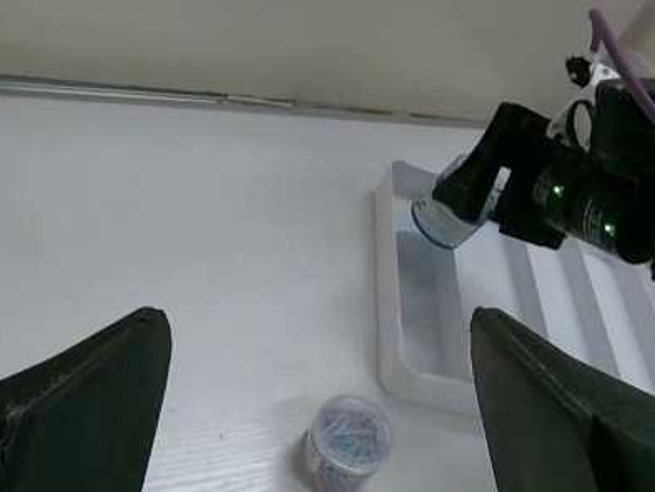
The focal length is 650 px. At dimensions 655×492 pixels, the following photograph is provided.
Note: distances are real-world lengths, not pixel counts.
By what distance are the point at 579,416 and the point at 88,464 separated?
7.4 centimetres

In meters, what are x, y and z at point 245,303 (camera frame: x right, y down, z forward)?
(-0.069, 0.048, 0.549)

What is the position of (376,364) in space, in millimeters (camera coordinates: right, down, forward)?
(42, 102, 560)

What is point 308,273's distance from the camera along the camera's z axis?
598 millimetres

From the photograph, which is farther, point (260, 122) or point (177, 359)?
point (260, 122)

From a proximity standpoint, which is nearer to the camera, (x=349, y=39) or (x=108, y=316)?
(x=108, y=316)

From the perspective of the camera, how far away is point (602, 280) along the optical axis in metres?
0.767

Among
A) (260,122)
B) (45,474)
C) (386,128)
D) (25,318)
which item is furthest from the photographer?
(386,128)

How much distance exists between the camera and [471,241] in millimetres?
715

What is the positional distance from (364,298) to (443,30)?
14.45 inches

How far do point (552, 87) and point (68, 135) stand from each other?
0.671 meters

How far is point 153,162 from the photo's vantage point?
24.20 inches

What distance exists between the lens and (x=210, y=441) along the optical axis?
0.459 metres

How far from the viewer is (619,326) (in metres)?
0.720

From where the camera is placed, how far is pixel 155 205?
581mm

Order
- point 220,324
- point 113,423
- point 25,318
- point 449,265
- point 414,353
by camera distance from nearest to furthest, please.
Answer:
point 113,423
point 25,318
point 220,324
point 414,353
point 449,265

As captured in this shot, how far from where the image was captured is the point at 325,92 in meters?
0.787

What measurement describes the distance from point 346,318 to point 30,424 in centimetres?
50.1

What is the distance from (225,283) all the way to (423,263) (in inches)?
8.35

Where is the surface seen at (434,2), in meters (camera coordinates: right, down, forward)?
(0.123, -0.278, 0.739)

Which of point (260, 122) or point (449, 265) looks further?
point (260, 122)

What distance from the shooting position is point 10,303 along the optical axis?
46.9 centimetres

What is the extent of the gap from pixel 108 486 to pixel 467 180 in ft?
1.502
